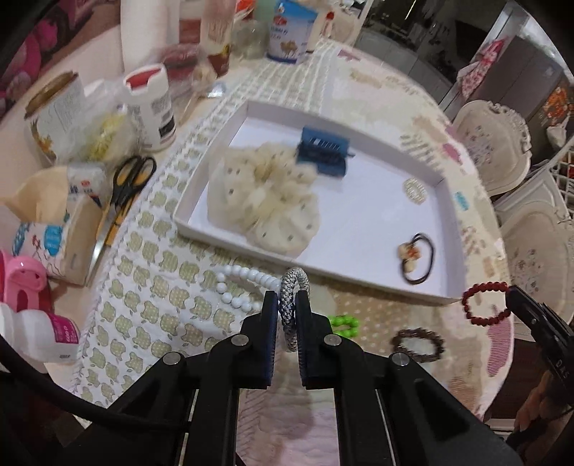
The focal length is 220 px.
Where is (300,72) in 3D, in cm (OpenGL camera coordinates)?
(3.1, 38.6, -39.8)

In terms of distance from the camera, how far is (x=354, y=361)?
0.066 meters

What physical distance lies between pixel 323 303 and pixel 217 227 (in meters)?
0.126

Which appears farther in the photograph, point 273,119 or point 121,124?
point 273,119

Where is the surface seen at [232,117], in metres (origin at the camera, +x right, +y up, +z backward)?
(-0.068, 0.154, -0.240)

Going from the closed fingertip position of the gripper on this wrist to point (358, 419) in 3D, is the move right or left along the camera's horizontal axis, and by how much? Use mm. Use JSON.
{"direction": "right", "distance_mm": 19}

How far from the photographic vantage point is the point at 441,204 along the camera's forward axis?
0.291 metres

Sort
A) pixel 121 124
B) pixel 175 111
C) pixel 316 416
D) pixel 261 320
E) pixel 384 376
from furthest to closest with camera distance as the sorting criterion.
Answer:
pixel 175 111 > pixel 121 124 > pixel 316 416 > pixel 261 320 > pixel 384 376

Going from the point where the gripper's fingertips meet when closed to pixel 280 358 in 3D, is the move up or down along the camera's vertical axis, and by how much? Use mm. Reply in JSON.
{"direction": "down", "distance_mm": 69}

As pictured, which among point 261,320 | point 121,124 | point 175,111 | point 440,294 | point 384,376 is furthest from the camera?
point 175,111

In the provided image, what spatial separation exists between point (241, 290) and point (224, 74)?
424 mm

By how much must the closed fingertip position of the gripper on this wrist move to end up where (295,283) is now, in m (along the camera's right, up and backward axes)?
(0.006, 0.008, -0.009)

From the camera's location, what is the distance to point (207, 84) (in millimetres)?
280

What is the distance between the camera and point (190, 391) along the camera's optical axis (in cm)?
6.3

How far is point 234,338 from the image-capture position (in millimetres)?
80

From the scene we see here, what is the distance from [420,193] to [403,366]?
31.3cm

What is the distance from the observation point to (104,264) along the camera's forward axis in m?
0.168

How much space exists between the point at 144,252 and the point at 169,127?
0.527 ft

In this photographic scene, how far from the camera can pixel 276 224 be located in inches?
7.77

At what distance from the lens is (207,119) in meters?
0.273

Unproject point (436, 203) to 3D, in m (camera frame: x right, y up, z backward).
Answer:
(0.247, 0.062, -0.301)

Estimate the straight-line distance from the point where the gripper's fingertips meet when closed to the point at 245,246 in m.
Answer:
0.065

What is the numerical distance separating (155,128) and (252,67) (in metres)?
0.316

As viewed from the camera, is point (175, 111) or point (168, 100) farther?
point (175, 111)

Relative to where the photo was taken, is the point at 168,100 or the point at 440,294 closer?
the point at 168,100

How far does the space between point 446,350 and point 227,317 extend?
0.271 metres

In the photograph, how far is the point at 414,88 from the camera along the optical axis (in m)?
0.578
